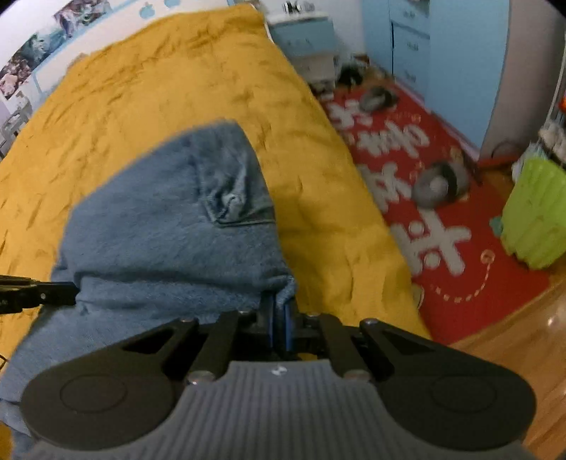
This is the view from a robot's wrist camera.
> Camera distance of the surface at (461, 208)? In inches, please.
31.8 inches.
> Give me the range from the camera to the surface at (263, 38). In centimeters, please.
69.9 centimeters.
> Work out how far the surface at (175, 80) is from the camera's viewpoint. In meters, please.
0.549 meters.
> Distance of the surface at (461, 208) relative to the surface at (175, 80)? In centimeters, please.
100.8 centimeters.
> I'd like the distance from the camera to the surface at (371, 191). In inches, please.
36.7 inches.
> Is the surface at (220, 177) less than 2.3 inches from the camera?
No.
